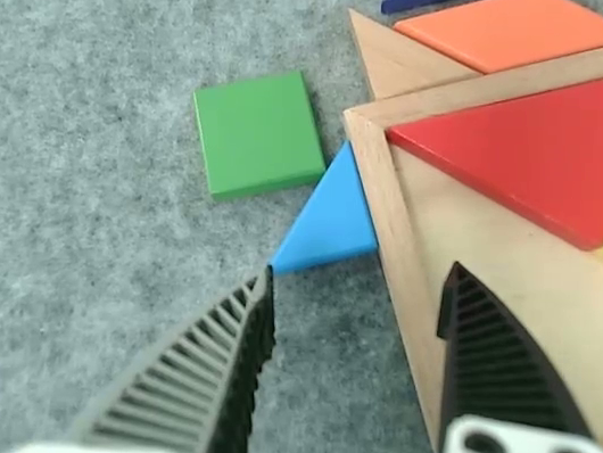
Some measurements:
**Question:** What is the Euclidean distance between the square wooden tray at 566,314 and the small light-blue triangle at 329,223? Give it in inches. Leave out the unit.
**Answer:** 2.6

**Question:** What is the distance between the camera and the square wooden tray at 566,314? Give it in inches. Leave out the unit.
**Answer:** 5.3

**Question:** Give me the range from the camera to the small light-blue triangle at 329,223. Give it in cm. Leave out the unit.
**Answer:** 13.3

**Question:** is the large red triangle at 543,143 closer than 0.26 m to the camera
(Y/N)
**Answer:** Y

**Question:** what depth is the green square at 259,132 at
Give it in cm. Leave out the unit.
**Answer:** 14.1

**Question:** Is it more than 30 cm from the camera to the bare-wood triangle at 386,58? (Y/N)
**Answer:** N

